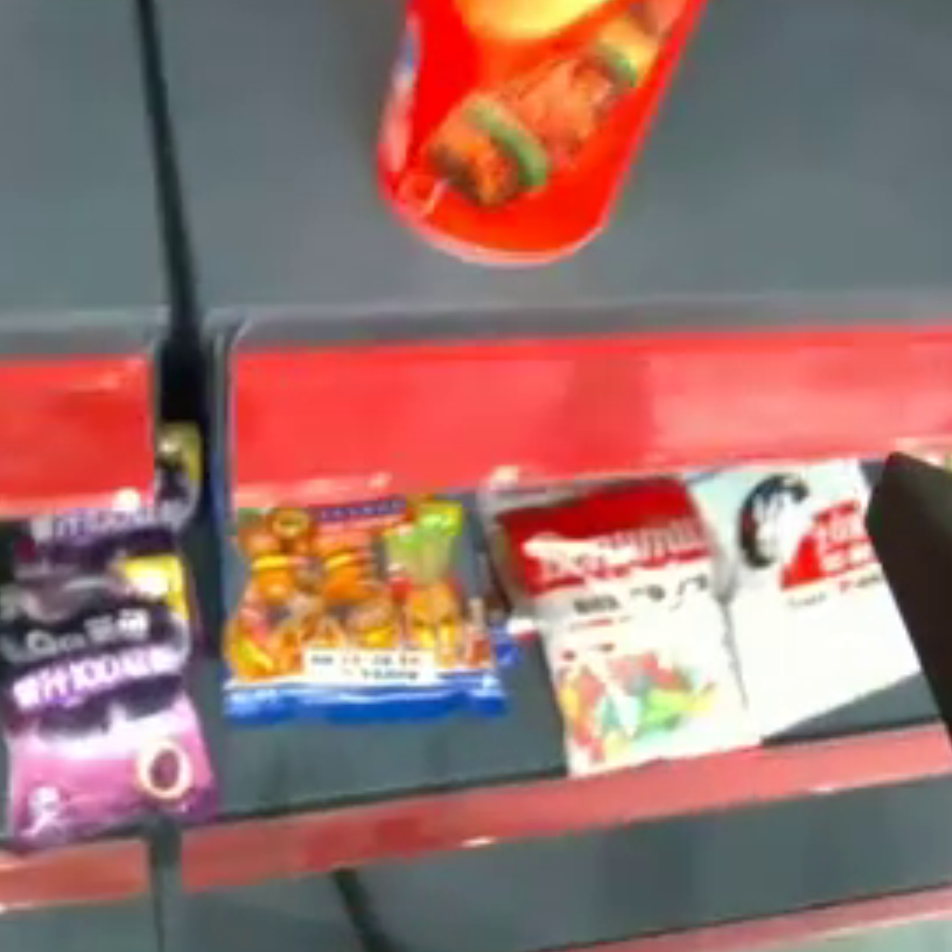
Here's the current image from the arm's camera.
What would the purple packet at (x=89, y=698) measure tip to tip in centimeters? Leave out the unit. 15.1
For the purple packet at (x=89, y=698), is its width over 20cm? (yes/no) no
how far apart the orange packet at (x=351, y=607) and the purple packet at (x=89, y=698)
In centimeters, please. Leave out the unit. 15.6
